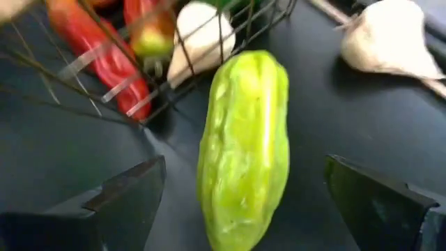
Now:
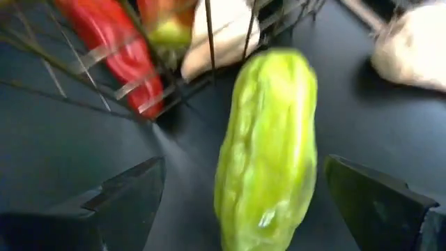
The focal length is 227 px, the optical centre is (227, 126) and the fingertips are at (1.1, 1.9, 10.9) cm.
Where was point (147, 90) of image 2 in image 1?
[133, 94]
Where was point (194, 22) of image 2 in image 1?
[174, 32]
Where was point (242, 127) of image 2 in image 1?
[216, 121]
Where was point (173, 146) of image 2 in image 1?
[164, 147]
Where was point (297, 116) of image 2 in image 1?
[265, 106]
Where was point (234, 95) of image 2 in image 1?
[210, 93]
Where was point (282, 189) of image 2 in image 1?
[254, 174]
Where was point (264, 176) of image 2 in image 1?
[236, 163]
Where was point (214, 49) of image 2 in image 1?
[191, 55]
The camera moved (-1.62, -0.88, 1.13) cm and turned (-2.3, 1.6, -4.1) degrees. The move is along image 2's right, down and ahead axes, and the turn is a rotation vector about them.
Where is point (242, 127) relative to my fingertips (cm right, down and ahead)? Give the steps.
In image 1: (216, 121)
Lens distortion: small
Corrected for the turn = (216, 121) rotated by (2.3, -1.6, 4.1) degrees = (210, 111)
Disparity in x = 210 − 242 = -32 px
Pixels from centre = 210 − 227 = -17 px
Depth = (focal length × move right − pixels from centre × move ahead) / disparity = (227 × (-1.62) − (-17) × 1.13) / (-32) = (-367.74 − (-19.21)) / (-32) = -348.53 / (-32) = 10.9 cm
Right of the camera = (x − centre x) × depth / focal length = (242 − 227) × 10.9 / 227 = 0.7 cm
Down from the camera = (y − centre y) × depth / focal length = (127 − 126) × 10.9 / 227 = 0.0 cm
Offset = (right, down, depth) − fingertips = (0.7, 0.0, 10.9) − (1.1, 1.9, 10.9) = (-0.4, -1.9, 0.0) cm
Would closing now pinch that exact spot? maybe
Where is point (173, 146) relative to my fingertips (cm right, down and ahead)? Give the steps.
In image 1: (164, 147)
Lens distortion: small
Corrected for the turn = (164, 147) rotated by (2.3, -1.6, 4.1) degrees = (156, 133)
Disparity in x = 156 − 173 = -17 px
Pixels from centre = 156 − 227 = -71 px
Depth = (focal length × move right − pixels from centre × move ahead) / disparity = (227 × (-1.62) − (-71) × 1.13) / (-17) = (-367.74 − (-80.23)) / (-17) = -287.51 / (-17) = 16.9 cm
Right of the camera = (x − centre x) × depth / focal length = (173 − 227) × 16.9 / 227 = -4.0 cm
Down from the camera = (y − centre y) × depth / focal length = (146 − 126) × 16.9 / 227 = 1.5 cm
Offset = (right, down, depth) − fingertips = (-4.0, 1.5, 16.9) − (1.1, 1.9, 10.9) = (-5.1, -0.4, 6.0) cm
Would closing now pinch that exact spot? no
